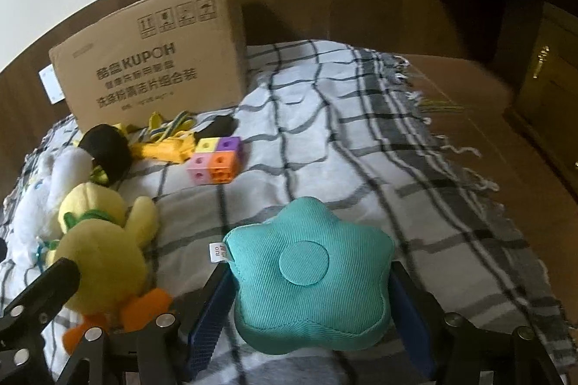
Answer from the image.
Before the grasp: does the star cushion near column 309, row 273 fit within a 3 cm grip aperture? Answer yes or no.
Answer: no
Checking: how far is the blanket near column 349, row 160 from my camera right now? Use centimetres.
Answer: Estimated at 19.6 cm.
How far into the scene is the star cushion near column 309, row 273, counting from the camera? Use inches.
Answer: About 4.0 in from the camera.
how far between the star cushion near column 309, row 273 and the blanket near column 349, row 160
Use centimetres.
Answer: Close to 11.4 cm.
